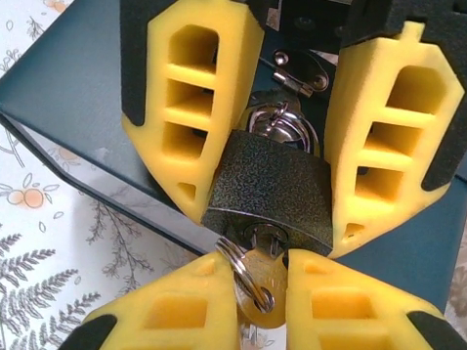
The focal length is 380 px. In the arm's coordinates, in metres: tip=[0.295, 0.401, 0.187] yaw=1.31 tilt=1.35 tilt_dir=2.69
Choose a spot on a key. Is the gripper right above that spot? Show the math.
Key: pixel (263, 293)
Where the gripper would land: (260, 270)
Error right in the image ≈ 0.000 m
Error up in the image ≈ -0.006 m
Image right, in the arm's axes = (cos(yaw), sin(yaw)) = (cos(1.31), sin(1.31)) = (0.258, 0.966)
Image up, in the arm's axes = (-sin(yaw), cos(yaw)) = (-0.966, 0.258)
Move = error right * image right + error up * image up = 0.000 * (0.258, 0.966) + (-0.006) * (-0.966, 0.258) = (0.006, -0.002) m
Target = tip + move = (0.295, 0.401) + (0.006, -0.002) = (0.301, 0.399) m
Distance to move = sqrt(0.006^2 + (-0.002)^2) = 0.006 m
Lined up (within 0.02 m)? 0.006 < 0.02, so yes
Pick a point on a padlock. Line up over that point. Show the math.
Padlock: pixel (268, 189)
Where the gripper would land: (260, 270)
Error right in the image ≈ -0.008 m (as if seen from straight overhead; perspective puts the point's pixel right of the landing spot)
Error up in the image ≈ 0.012 m
Image right, in the arm's axes = (cos(yaw), sin(yaw)) = (cos(1.31), sin(1.31)) = (0.258, 0.966)
Image up, in the arm's axes = (-sin(yaw), cos(yaw)) = (-0.966, 0.258)
Move = error right * image right + error up * image up = -0.008 * (0.258, 0.966) + 0.012 * (-0.966, 0.258) = (-0.014, -0.005) m
Target = tip + move = (0.295, 0.401) + (-0.014, -0.005) = (0.281, 0.396) m
Distance to move = sqrt((-0.014)^2 + (-0.005)^2) = 0.015 m
Lined up before the move (within 0.02 m)? 0.015 < 0.02, so yes
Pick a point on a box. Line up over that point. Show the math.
Box: pixel (59, 115)
Where the gripper would land: (260, 270)
Error right in the image ≈ -0.055 m
Error up in the image ≈ 0.040 m
Image right, in the arm's axes = (cos(yaw), sin(yaw)) = (cos(1.31), sin(1.31)) = (0.258, 0.966)
Image up, in the arm's axes = (-sin(yaw), cos(yaw)) = (-0.966, 0.258)
Move = error right * image right + error up * image up = -0.055 * (0.258, 0.966) + 0.040 * (-0.966, 0.258) = (-0.053, -0.043) m
Target = tip + move = (0.295, 0.401) + (-0.053, -0.043) = (0.242, 0.358) m
Distance to move = sqrt((-0.053)^2 + (-0.043)^2) = 0.068 m
Lined up before the move (within 0.02 m)? 0.068 >= 0.02, so no
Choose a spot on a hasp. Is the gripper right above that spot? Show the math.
Hasp: pixel (297, 77)
Where the gripper would land: (260, 270)
Error right in the image ≈ 0.004 m
Error up in the image ≈ 0.065 m
Image right, in the arm's axes = (cos(yaw), sin(yaw)) = (cos(1.31), sin(1.31)) = (0.258, 0.966)
Image up, in the arm's axes = (-sin(yaw), cos(yaw)) = (-0.966, 0.258)
Move = error right * image right + error up * image up = 0.004 * (0.258, 0.966) + 0.065 * (-0.966, 0.258) = (-0.062, 0.021) m
Target = tip + move = (0.295, 0.401) + (-0.062, 0.021) = (0.233, 0.422) m
Distance to move = sqrt((-0.062)^2 + 0.021^2) = 0.065 m
Lined up (within 0.02 m)? 0.065 >= 0.02, so no
